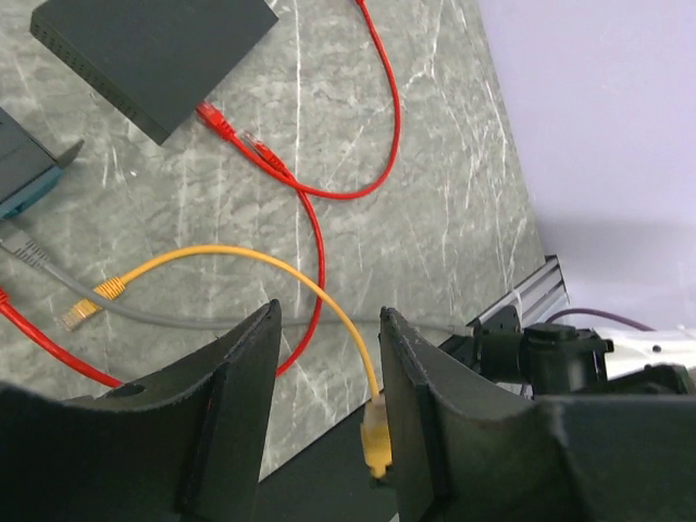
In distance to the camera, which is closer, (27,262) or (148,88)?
(27,262)

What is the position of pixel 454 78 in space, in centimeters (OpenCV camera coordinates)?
(15.0, -25.8, 58.9)

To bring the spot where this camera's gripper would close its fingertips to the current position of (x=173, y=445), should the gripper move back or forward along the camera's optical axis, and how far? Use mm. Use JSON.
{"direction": "back", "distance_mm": 90}

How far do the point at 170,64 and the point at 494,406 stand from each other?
0.335 m

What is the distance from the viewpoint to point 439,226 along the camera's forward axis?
0.528 metres

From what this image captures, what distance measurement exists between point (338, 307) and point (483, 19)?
0.564 m

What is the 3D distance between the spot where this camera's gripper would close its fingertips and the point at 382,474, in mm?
86

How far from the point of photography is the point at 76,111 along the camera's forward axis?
0.922 ft

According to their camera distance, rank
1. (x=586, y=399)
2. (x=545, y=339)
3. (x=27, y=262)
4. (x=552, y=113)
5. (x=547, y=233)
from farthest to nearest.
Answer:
(x=547, y=233) → (x=552, y=113) → (x=545, y=339) → (x=27, y=262) → (x=586, y=399)

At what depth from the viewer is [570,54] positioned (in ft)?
2.022

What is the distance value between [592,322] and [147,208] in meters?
0.710

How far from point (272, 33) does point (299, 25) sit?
0.038 meters

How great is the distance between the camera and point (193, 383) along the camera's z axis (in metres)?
0.080

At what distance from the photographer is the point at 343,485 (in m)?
0.387

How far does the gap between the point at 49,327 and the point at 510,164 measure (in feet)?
2.079

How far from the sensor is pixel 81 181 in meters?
0.278

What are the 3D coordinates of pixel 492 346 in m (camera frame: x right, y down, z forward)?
(0.176, 0.100, 0.512)

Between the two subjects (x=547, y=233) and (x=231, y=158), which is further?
(x=547, y=233)

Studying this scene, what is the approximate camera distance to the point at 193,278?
1.051 feet

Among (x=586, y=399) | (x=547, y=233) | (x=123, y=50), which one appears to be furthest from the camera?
(x=547, y=233)

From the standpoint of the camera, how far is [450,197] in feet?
1.807

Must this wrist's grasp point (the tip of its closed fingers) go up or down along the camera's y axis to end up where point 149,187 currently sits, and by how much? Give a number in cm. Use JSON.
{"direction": "up", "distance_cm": 7.3}

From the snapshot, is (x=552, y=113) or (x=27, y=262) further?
(x=552, y=113)

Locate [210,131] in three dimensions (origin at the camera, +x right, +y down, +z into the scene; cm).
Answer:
(-11.0, -10.7, 34.3)

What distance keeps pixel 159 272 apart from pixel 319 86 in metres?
0.244

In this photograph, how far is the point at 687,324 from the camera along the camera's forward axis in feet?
2.042

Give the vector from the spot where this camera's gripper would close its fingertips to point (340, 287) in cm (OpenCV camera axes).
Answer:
(0.1, 0.5, 26.4)
